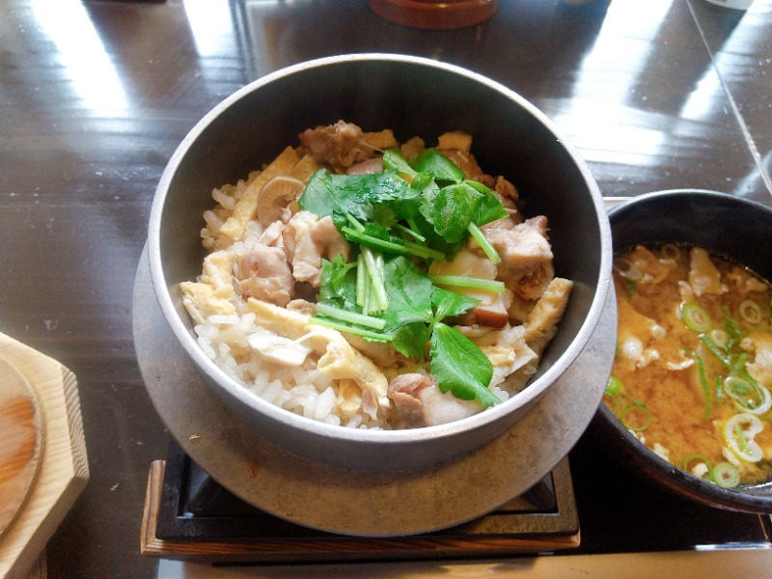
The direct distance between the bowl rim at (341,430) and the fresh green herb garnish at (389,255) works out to 7.6 cm.
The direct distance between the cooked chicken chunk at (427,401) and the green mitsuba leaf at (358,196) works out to 7.8 cm.
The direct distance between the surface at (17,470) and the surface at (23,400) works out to 2.6 cm.
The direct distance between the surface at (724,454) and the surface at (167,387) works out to 20.4 cm.
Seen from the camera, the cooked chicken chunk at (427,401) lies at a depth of 22.6 cm.
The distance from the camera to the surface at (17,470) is 25.3 cm.
